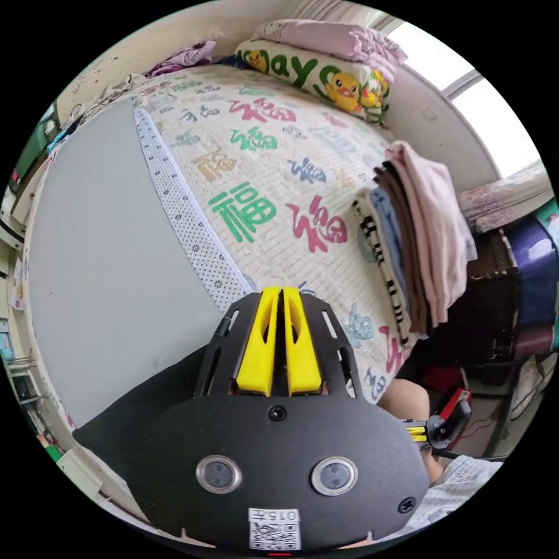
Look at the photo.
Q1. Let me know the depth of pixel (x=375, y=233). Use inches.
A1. Maybe 12.3 in.

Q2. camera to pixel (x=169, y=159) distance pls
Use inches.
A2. I'd say 8.9 in.

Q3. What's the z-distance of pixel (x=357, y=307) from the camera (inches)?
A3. It's 11.5 in away.

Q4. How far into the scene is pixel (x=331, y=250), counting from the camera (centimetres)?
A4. The camera is 29.3 cm from pixel (x=331, y=250).

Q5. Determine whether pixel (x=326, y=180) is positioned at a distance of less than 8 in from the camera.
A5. no

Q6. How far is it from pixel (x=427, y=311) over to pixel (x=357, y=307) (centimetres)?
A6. Roughly 19.2 cm in a straight line.

